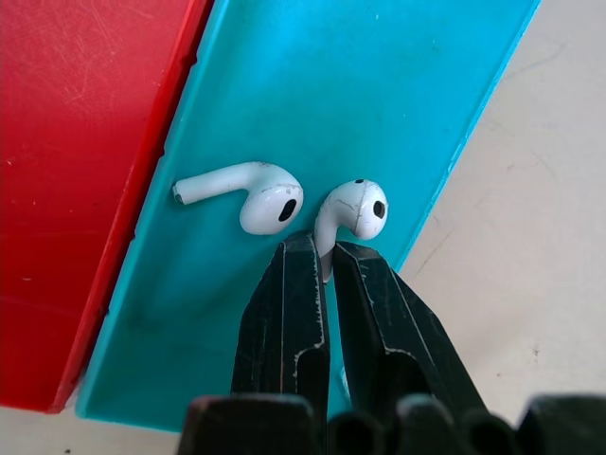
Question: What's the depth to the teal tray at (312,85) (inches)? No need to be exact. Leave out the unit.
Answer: 4

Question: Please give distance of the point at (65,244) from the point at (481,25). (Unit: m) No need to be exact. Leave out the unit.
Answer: 0.12

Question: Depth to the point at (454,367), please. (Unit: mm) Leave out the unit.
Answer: 60

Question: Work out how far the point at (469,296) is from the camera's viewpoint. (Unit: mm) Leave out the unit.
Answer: 130

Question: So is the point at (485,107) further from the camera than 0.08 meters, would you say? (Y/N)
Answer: Y

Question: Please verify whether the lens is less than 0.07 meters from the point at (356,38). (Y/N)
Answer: N

